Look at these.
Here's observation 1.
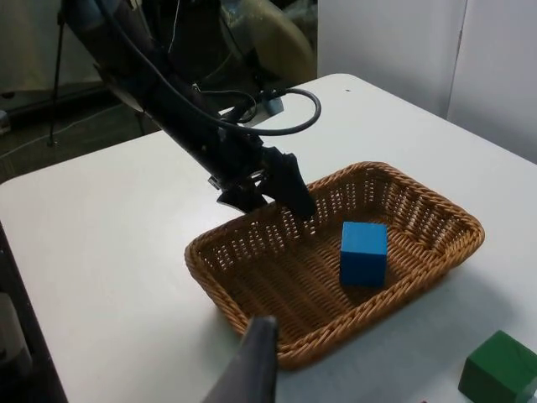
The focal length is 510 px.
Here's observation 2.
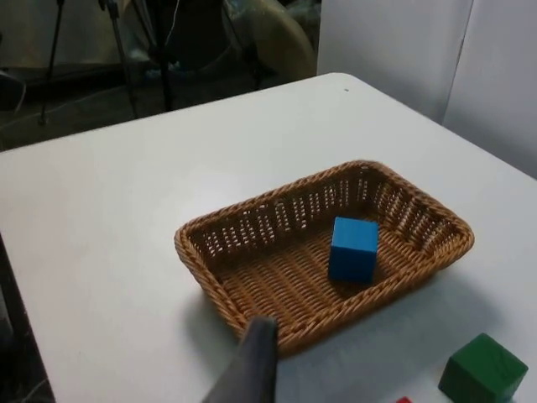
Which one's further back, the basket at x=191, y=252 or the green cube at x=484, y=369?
basket

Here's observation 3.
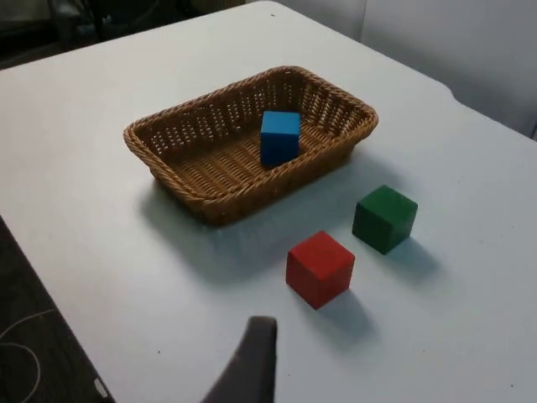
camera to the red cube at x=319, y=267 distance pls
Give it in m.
0.499

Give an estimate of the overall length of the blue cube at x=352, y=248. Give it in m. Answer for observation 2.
0.070

